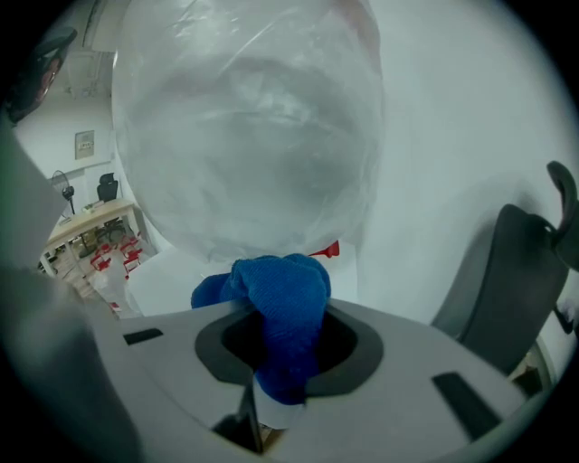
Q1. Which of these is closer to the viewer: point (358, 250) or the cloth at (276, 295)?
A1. the cloth at (276, 295)

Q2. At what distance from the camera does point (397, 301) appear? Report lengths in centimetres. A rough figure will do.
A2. around 26 centimetres

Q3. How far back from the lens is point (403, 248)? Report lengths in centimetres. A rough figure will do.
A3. around 23 centimetres

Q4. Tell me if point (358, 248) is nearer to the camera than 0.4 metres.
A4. yep

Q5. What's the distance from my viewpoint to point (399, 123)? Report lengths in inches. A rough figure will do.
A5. around 6 inches

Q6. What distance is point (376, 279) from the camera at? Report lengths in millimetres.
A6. around 266 millimetres

